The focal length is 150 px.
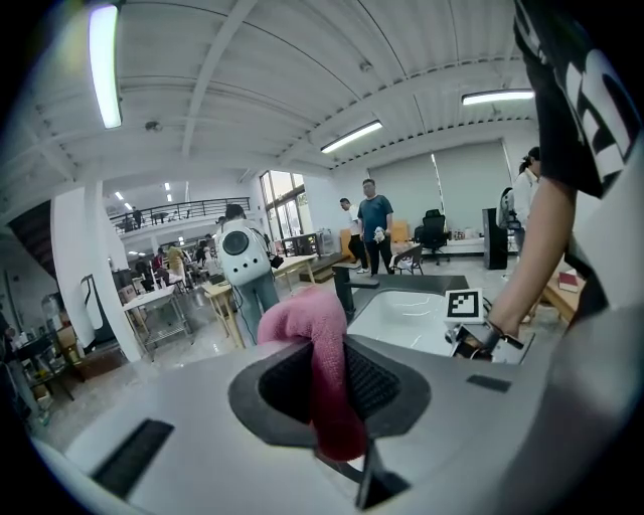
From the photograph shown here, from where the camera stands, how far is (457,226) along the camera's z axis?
9.252ft

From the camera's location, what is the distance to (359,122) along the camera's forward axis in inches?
83.52

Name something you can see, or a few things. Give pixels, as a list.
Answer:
- cloth (324, 372)

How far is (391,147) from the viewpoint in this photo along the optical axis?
2.988m

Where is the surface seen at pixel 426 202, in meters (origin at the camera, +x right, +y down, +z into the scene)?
(2.402, -1.339, 3.115)

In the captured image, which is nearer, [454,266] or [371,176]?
[454,266]

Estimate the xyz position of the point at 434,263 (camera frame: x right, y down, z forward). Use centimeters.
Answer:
(231.2, 9.4, 282.8)

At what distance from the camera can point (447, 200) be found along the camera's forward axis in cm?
281.3

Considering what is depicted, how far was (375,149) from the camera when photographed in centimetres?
322.4

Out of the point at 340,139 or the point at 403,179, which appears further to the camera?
the point at 403,179

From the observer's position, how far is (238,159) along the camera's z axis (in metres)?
2.323

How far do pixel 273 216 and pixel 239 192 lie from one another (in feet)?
6.218

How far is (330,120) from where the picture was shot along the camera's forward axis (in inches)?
77.94

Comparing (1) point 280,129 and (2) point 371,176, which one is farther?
(2) point 371,176

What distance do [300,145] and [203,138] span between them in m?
1.686

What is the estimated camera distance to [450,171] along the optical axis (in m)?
2.575

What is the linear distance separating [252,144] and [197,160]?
99.7cm

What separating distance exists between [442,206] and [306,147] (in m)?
3.226
